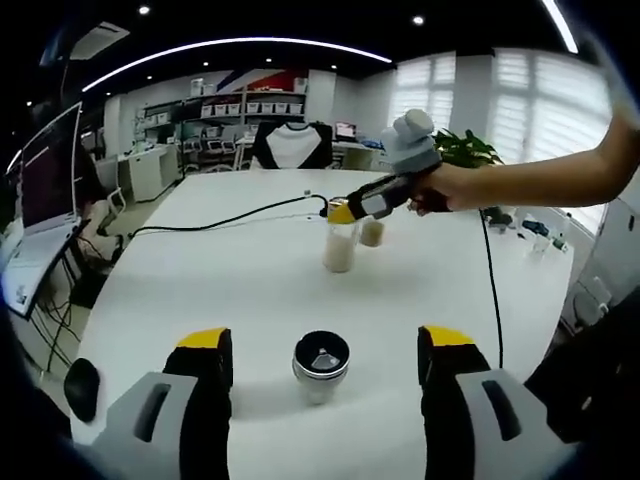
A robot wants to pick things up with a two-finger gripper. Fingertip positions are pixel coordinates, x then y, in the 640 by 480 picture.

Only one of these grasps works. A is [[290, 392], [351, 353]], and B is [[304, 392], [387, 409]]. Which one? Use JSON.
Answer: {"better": "A", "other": "finger_hits_object"}

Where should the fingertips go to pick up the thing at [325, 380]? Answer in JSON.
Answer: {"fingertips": [[282, 361], [355, 374]]}

